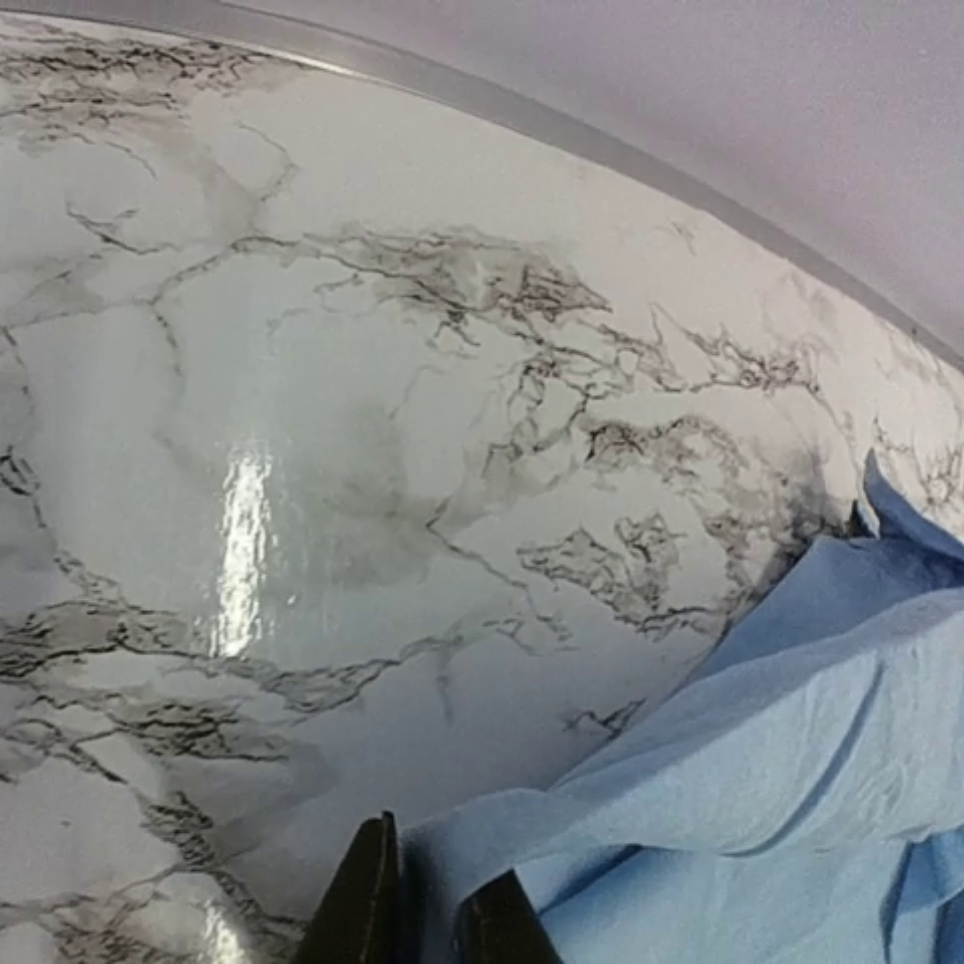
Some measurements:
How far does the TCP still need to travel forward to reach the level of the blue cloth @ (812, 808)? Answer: Around 5.8 cm
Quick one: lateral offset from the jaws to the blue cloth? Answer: 12.5 cm to the right
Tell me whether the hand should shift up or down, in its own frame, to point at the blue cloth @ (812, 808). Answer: Down
